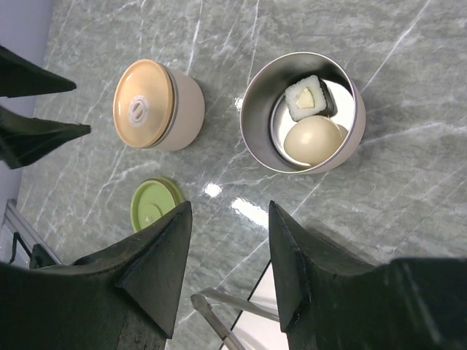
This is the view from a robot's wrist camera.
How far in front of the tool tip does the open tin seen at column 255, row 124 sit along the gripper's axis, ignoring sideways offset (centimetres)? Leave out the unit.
16.6
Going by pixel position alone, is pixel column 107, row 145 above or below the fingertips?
above
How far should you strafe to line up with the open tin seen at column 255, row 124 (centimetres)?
2.3 to the right
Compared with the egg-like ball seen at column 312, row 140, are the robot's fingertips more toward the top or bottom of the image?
bottom
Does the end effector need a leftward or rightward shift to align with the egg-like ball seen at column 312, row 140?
right
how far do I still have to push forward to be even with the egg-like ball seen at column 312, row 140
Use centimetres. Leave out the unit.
12.3
